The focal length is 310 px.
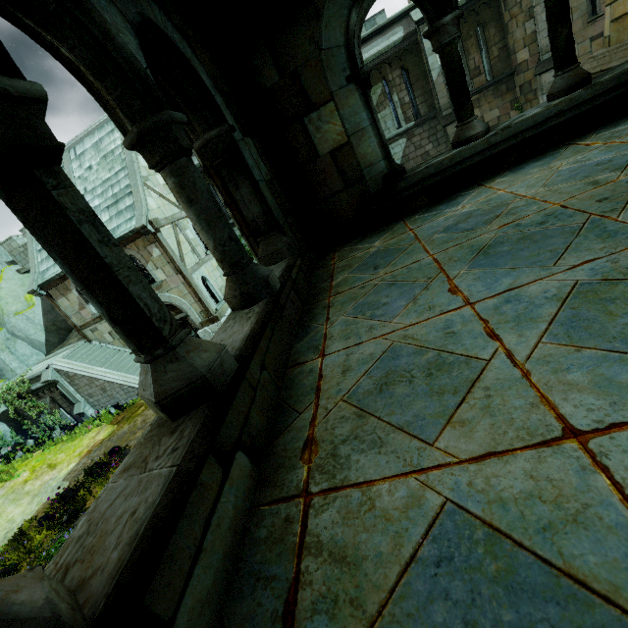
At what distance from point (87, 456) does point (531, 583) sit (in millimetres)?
18440

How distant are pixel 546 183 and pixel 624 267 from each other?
5.29 feet

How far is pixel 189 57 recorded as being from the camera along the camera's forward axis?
94.3 inches

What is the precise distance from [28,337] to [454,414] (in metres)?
27.8

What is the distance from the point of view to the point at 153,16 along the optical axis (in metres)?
2.06

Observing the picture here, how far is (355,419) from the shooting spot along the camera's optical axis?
1337mm

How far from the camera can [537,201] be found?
2.36 m

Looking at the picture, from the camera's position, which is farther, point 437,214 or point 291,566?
point 437,214

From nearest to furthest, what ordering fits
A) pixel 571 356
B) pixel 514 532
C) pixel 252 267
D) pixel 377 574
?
1. pixel 514 532
2. pixel 377 574
3. pixel 571 356
4. pixel 252 267

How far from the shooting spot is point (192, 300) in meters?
17.4

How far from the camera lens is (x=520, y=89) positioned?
15320mm

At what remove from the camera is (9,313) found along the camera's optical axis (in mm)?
20641

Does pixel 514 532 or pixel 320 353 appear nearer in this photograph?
pixel 514 532

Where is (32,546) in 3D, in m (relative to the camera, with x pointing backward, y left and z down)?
(-10.27, 9.20, 7.59)

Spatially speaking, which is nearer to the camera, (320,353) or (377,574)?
(377,574)

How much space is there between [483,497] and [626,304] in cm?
96

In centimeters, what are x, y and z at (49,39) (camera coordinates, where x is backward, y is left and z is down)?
(-146, 123, -127)

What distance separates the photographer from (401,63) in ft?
50.9

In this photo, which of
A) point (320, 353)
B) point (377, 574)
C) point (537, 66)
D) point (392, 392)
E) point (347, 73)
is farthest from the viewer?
point (537, 66)

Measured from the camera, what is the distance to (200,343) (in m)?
1.33

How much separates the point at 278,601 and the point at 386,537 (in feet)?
1.16

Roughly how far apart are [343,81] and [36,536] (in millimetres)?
15274

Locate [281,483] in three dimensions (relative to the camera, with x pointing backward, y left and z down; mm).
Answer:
(-1233, 129, 665)
